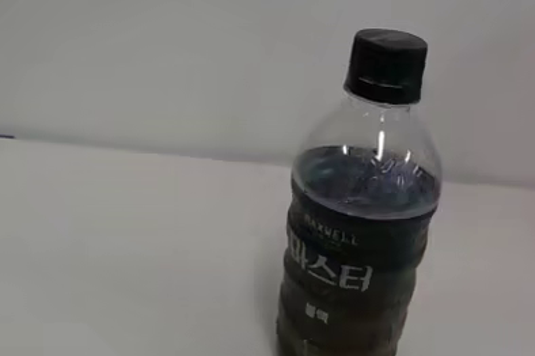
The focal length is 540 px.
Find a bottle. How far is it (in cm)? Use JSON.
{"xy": [365, 196], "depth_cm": 21.9}
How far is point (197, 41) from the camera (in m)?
0.45
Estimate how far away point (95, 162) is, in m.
0.47
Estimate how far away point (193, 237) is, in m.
0.40
